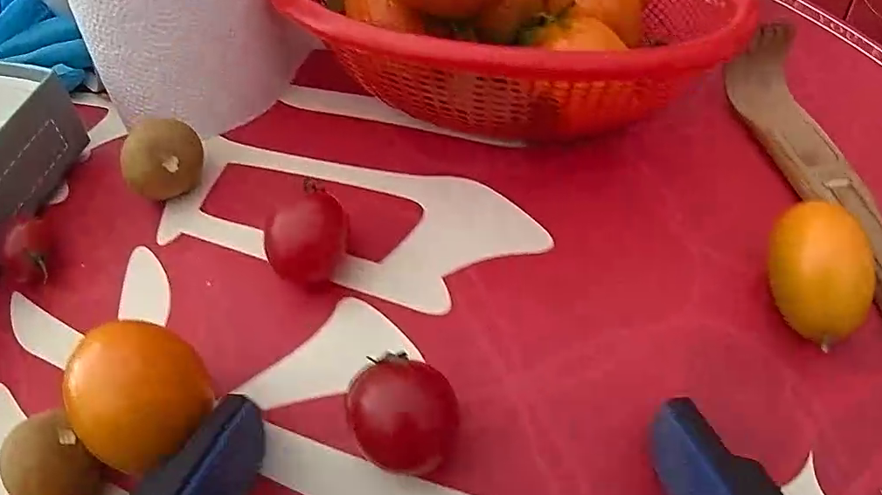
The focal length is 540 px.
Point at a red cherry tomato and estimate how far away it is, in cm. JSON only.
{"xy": [400, 413], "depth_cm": 10.1}
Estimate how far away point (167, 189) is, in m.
0.147
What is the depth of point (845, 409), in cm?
11.7
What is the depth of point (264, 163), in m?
0.167
